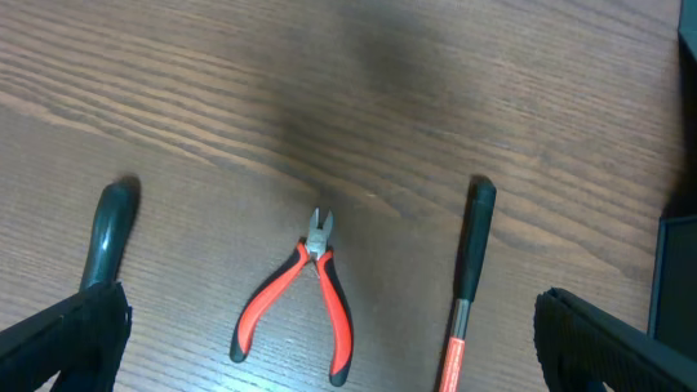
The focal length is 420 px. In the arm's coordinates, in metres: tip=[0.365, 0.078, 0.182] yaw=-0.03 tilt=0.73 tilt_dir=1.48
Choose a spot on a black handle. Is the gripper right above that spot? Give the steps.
Black handle: pixel (116, 210)
Spot straight below the gripper: (313, 288)
Error right in the image ≈ -0.127 m
Error up in the image ≈ 0.046 m
Image right, in the arm's axes = (cos(yaw), sin(yaw)) = (cos(-0.03), sin(-0.03)) = (1.000, -0.030)
Image up, in the arm's axes = (-sin(yaw), cos(yaw)) = (0.030, 1.000)
Move = error right · image right + error up · image up = -0.127 · (1.000, -0.030) + 0.046 · (0.030, 1.000) = (-0.126, 0.050) m
New position = tip + move = (0.365, 0.078) + (-0.126, 0.050) = (0.239, 0.128) m
Distance to move = √((-0.126)² + 0.050²) = 0.136 m
Lined up (within 0.02 m)? 0.136 ≥ 0.02, so no
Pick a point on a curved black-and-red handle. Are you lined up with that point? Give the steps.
Curved black-and-red handle: pixel (274, 286)
Spot straight below the gripper: (313, 288)
Error right in the image ≈ -0.025 m
Error up in the image ≈ 0.001 m
Image right, in the arm's axes = (cos(yaw), sin(yaw)) = (cos(-0.03), sin(-0.03)) = (1.000, -0.030)
Image up, in the arm's axes = (-sin(yaw), cos(yaw)) = (0.030, 1.000)
Move = error right · image right + error up · image up = -0.025 · (1.000, -0.030) + 0.001 · (0.030, 1.000) = (-0.025, 0.002) m
New position = tip + move = (0.365, 0.078) + (-0.025, 0.002) = (0.340, 0.080) m
Distance to move = √((-0.025)² + 0.002²) = 0.025 m
Lined up (within 0.02 m)? 0.025 ≥ 0.02, so no
